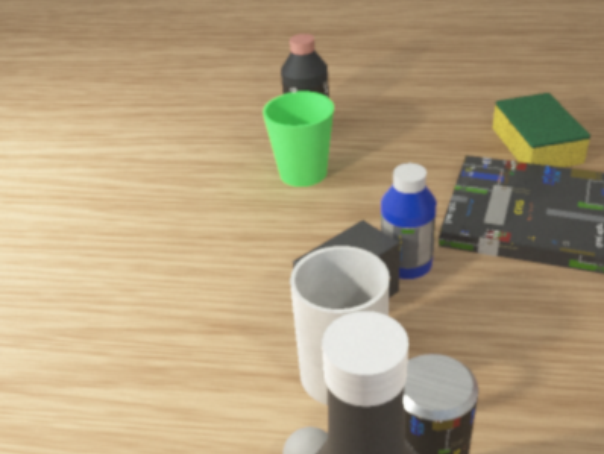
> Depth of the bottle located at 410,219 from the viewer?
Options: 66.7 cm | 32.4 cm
66.7 cm
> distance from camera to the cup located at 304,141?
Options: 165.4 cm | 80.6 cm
80.6 cm
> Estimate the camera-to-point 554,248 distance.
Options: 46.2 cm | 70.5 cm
70.5 cm
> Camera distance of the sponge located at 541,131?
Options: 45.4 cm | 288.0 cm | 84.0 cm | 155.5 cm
84.0 cm
